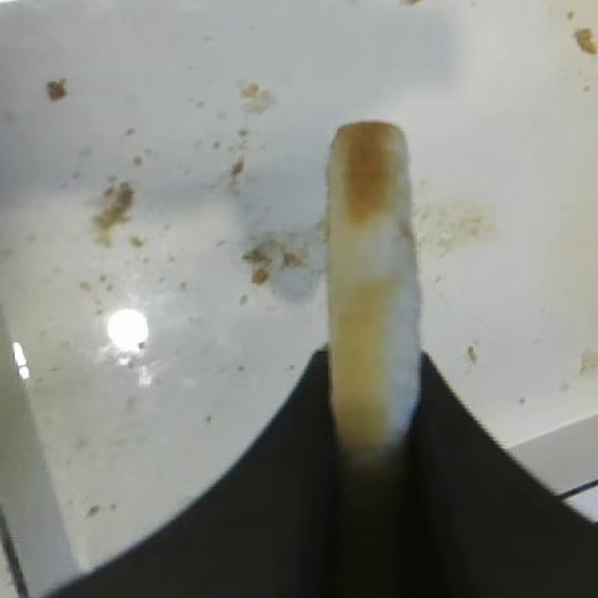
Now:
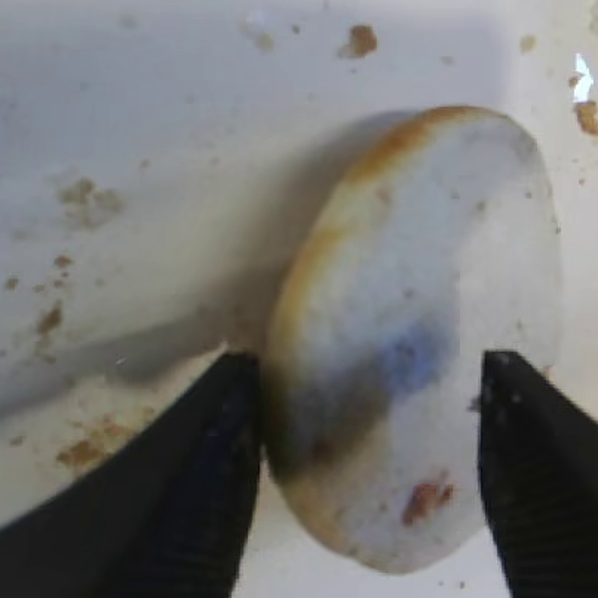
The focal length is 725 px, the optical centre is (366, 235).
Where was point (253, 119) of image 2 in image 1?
[348, 46]
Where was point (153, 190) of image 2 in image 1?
[291, 90]
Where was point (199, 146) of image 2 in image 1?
[317, 63]
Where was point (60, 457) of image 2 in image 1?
[244, 255]
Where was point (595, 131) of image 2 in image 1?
[593, 51]
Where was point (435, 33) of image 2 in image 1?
out of view
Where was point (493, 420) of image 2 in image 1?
on the gripper
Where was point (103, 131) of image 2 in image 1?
[262, 54]
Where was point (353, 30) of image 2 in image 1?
out of view
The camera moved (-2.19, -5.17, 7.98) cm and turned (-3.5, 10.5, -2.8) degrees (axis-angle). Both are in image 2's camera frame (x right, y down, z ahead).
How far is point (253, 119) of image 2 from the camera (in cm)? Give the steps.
In image 1: (348, 46)
Lens distortion: small
Corrected for the turn = (348, 46) rotated by (3.5, -10.5, 2.8) degrees = (222, -11)
Disparity in y = -11 - 119 = -130 px
Pixels from centre = -11 - 235 = -246 px
Depth = (focal length * move down - pixels from centre * move ahead) / disparity = (725 * (-5.17) - (-246) * 7.98) / (-130) = (-3748.25 - (-1963.08)) / (-130) = -1785.17 / (-130) = 13.7 cm
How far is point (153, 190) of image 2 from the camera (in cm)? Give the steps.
In image 1: (291, 90)
Lens distortion: small
Corrected for the turn = (291, 90) rotated by (3.5, -10.5, 2.8) degrees = (159, 30)
Disparity in y = 30 - 190 = -160 px
Pixels from centre = 30 - 235 = -205 px
Depth = (focal length * move down - pixels from centre * move ahead) / disparity = (725 * (-5.17) - (-205) * 7.98) / (-160) = (-3748.25 - (-1635.9)) / (-160) = -2112.35 / (-160) = 13.2 cm
